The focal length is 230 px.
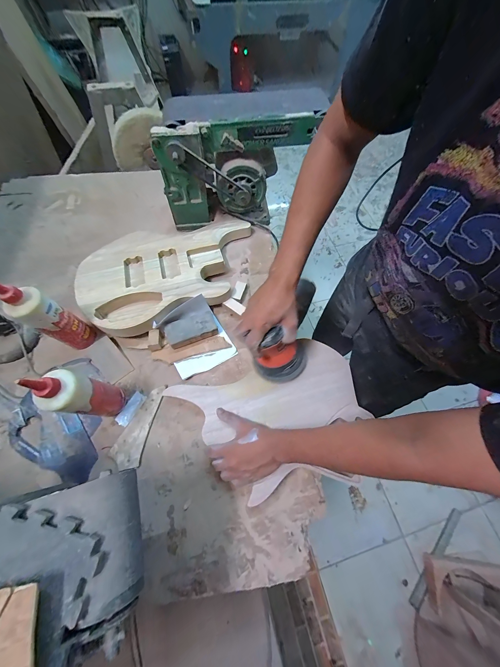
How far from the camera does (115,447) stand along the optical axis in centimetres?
49.0

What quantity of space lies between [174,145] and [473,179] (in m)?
0.56

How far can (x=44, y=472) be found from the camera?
1.530 feet

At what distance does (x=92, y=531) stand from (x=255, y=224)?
760 mm

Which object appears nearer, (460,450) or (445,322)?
(460,450)

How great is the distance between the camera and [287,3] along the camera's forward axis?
1671 mm

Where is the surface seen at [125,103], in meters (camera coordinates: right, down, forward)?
(-0.444, -0.819, 0.828)

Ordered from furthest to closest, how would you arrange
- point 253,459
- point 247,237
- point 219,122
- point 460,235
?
point 247,237
point 219,122
point 253,459
point 460,235

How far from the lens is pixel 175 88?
201.6 centimetres

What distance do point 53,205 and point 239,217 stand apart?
0.62 metres

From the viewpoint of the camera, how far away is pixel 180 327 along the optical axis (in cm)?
58.4

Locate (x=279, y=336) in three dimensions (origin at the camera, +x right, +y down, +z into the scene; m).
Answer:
(0.052, 0.006, 0.415)

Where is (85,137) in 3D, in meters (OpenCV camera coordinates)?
(-0.669, -0.797, 0.945)

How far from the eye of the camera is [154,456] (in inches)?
19.14

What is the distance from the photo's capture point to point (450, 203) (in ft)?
0.74

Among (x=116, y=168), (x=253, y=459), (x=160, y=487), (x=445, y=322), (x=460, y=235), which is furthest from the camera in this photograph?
(x=116, y=168)

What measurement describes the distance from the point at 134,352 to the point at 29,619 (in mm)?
445

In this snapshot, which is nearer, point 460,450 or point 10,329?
point 460,450

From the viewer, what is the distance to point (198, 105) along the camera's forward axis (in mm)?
554

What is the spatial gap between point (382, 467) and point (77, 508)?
1.118 ft

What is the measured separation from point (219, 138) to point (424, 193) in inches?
19.45

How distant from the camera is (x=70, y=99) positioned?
61.30 inches

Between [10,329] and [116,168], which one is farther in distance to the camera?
[116,168]
